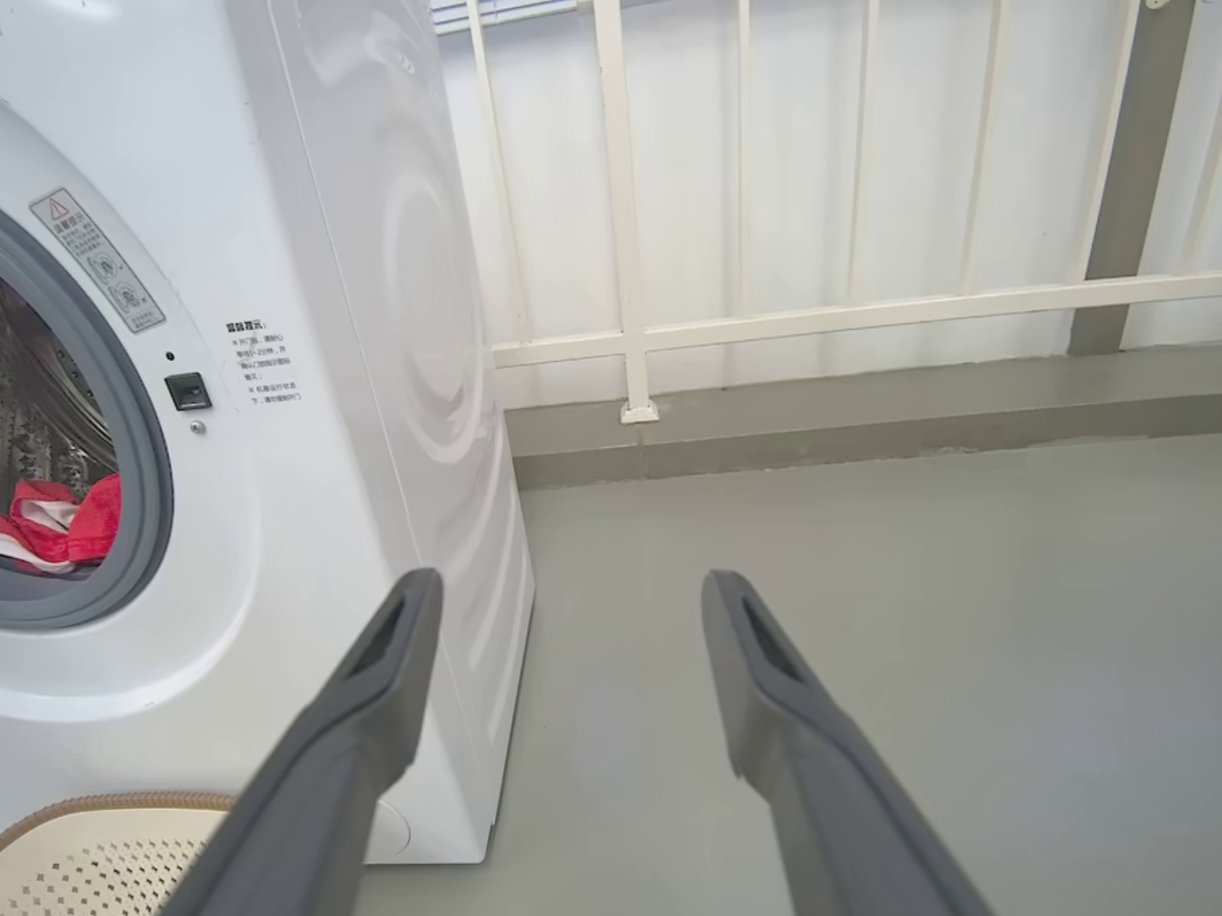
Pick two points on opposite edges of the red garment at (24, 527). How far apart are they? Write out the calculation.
Actual span: about 7.5 cm
Edges: (22, 480), (27, 569)
Apparent span = sqrt((27 - 22)^2 + (569 - 480)^2) = 89 px
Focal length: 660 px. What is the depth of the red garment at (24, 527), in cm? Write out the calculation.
Distance from the camera = focal length * actual span / apparent span = 660 * 7.5 / 89 = 55.6 cm
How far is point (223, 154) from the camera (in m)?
0.31
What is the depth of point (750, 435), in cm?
109.6
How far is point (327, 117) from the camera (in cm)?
37.6
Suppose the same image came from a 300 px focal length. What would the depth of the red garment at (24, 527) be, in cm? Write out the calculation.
Distance from the camera = focal length * actual span / apparent span = 300 * 7.5 / 89 = 25.3 cm
